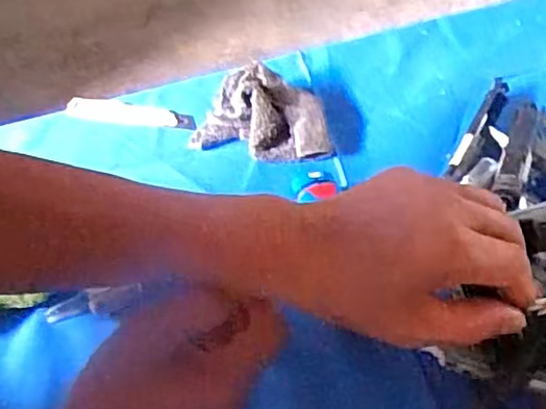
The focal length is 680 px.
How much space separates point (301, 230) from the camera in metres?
0.339

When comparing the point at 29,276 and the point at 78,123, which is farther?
the point at 78,123

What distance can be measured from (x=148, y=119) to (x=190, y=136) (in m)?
0.047

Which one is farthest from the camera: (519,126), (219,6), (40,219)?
(219,6)

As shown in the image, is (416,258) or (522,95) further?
(522,95)

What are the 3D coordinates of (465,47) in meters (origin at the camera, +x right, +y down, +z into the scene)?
(0.181, -0.148, 0.620)

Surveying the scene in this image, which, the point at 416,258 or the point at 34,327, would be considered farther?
the point at 34,327

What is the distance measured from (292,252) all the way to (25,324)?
226mm

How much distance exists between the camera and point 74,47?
6.178 feet

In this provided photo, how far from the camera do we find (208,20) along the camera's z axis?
1.872m

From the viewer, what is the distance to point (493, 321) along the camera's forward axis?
347mm

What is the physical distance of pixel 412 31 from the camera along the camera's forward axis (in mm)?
643

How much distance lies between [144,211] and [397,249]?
0.435 ft

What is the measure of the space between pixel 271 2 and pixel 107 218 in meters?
1.602

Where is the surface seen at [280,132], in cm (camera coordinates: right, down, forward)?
(0.7, -6.0, 55.5)

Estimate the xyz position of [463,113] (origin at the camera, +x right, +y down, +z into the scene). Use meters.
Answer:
(0.160, -0.077, 0.559)

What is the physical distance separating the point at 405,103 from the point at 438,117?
0.105ft

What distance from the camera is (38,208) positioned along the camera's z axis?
0.354 meters

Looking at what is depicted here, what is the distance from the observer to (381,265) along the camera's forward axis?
0.323m

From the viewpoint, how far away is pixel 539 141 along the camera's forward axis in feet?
1.694

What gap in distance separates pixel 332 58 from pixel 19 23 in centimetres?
159.1

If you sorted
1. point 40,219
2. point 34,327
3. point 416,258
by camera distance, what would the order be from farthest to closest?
1. point 34,327
2. point 40,219
3. point 416,258

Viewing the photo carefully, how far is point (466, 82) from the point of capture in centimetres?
58.6
